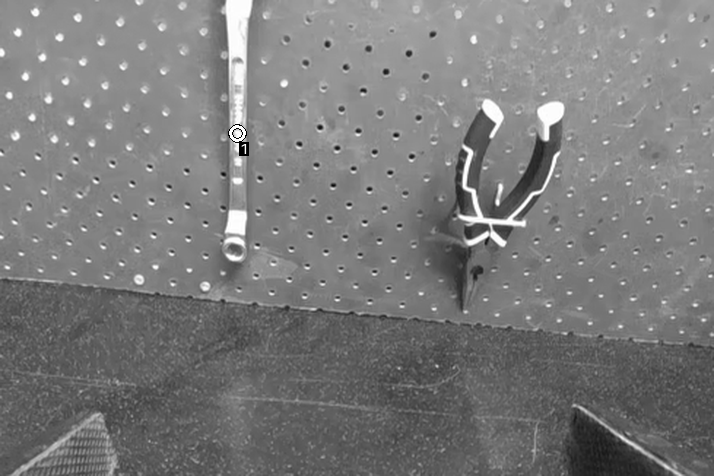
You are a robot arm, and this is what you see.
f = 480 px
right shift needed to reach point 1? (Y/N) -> N
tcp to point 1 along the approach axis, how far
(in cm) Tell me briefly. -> 24.2 cm more.
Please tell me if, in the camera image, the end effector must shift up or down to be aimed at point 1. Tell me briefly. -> Go up.
